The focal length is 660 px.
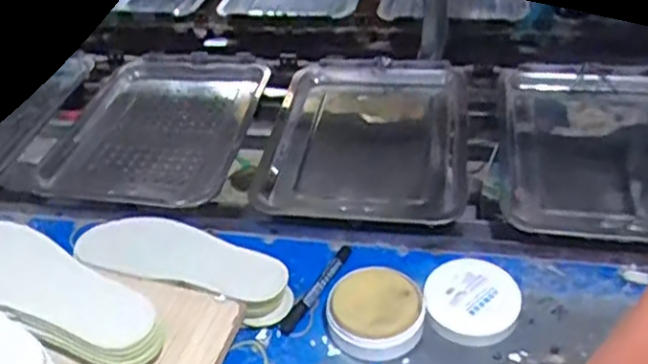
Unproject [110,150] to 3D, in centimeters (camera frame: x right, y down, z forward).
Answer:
(-32.1, -4.7, 99.2)

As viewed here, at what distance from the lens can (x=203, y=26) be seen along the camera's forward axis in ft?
4.36

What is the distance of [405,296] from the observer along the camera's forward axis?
714 mm

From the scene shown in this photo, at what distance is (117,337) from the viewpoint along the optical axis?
627mm

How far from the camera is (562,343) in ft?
2.33

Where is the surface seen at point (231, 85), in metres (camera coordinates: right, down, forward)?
(-0.158, -0.165, 1.126)

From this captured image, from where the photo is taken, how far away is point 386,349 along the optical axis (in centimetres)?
70.1

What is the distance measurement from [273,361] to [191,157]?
1.189ft

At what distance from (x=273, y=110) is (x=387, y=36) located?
33.0 cm

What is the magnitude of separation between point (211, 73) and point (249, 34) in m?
0.17

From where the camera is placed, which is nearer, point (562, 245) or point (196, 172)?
point (562, 245)

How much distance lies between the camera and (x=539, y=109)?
3.627 ft

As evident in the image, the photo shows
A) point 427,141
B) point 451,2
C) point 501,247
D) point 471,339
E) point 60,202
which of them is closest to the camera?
point 471,339

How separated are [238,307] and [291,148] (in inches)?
13.90

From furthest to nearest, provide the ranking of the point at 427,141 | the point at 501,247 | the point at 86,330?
the point at 427,141 → the point at 501,247 → the point at 86,330

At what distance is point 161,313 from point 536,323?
1.353 ft

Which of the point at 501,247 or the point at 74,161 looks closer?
the point at 501,247

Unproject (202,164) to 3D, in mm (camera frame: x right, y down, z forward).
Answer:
(-174, -25, 942)

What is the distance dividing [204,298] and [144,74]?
570 millimetres

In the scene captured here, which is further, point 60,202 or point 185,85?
point 185,85

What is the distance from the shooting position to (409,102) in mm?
1148

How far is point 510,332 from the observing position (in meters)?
0.71

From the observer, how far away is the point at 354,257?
0.84 meters
